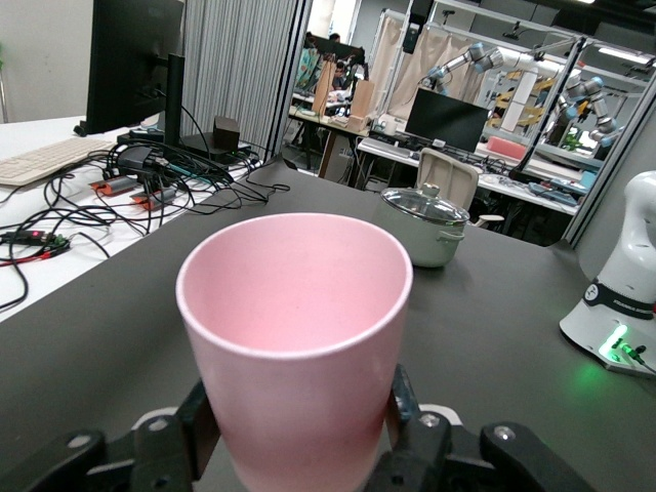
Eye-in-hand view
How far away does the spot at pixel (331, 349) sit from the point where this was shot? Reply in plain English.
Along the camera's viewing axis, the spot at pixel (331, 349) is 9.1cm out.

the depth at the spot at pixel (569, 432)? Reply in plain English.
Looking through the camera, the spot at pixel (569, 432) is about 61.9cm away.

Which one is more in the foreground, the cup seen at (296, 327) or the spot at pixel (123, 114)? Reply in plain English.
Comparing how far the cup seen at (296, 327) and the spot at pixel (123, 114) are from the camera, the nearer is the cup seen at (296, 327).

